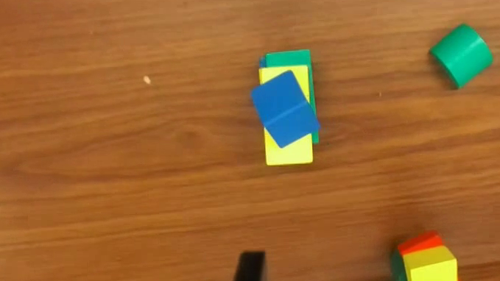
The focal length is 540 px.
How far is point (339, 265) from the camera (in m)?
0.445
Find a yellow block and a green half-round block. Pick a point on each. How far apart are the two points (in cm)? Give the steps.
Yellow block: pixel (430, 264), depth: about 35.8 cm
Green half-round block: pixel (462, 56), depth: about 38.4 cm
Difference across the image: about 14.8 cm
Depth difference = 38.4 - 35.8 = 2.6 cm
Distance = sqrt(difference across the image^2 + depth difference^2) = sqrt(14.8^2 + 2.6^2) = 15.0 cm
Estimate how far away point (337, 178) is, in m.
0.422
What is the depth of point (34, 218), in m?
0.422
